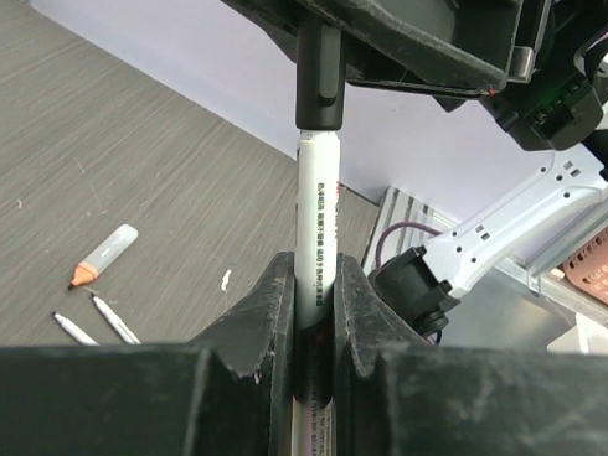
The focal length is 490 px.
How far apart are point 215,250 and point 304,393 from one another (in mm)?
510

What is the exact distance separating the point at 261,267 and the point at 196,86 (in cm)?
38.0

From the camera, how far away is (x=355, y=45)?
13.2cm

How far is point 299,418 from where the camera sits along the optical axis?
124mm

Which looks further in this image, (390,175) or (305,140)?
(390,175)

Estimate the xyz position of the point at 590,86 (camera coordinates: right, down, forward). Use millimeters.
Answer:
(146, -73, 240)

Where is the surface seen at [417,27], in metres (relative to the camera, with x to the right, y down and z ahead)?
(0.027, -0.048, 0.114)

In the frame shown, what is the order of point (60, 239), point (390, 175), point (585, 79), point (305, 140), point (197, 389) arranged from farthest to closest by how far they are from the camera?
point (390, 175), point (60, 239), point (585, 79), point (305, 140), point (197, 389)

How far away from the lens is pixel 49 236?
1.775 feet

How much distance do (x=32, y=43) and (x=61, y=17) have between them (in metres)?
0.129

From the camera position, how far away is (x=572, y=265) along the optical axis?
870 millimetres

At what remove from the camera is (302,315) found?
4.68 inches

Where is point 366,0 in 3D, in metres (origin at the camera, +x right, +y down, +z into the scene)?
(0.012, -0.045, 0.094)

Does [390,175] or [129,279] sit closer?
[129,279]

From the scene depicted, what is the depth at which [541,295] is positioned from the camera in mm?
830

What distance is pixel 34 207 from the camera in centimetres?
55.6

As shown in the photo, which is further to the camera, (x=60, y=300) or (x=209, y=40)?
(x=209, y=40)

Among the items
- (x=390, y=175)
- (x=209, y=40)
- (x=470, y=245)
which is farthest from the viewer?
(x=390, y=175)

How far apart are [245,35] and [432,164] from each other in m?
0.366

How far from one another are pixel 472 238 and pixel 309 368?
41.6 cm

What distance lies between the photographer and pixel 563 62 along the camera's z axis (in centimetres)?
24.0

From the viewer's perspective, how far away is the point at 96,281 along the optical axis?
0.529 m

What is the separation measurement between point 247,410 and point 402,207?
0.793 m
